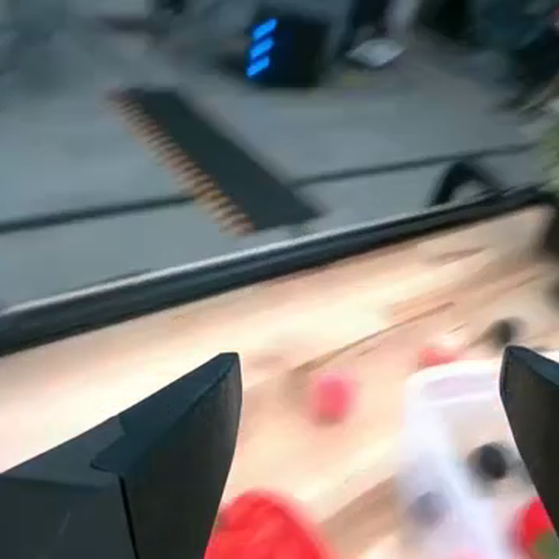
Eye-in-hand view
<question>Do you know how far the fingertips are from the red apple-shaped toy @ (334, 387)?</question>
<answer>about 233mm</answer>
